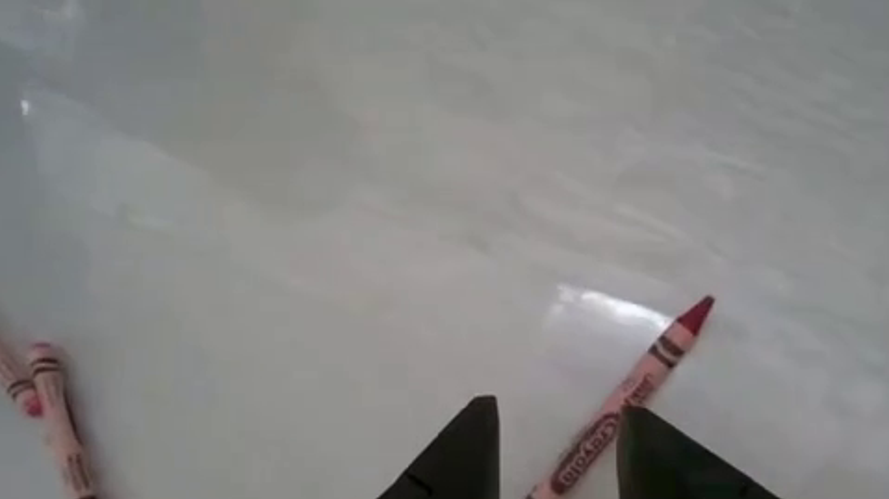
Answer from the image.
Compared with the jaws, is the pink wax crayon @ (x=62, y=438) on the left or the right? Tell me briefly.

The pink wax crayon @ (x=62, y=438) lies to the gripper's left.

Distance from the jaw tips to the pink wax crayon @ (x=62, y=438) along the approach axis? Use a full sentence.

Counting only the direction the gripper points, the pink wax crayon @ (x=62, y=438) is ahead of the jaw tips by 4.2 inches.

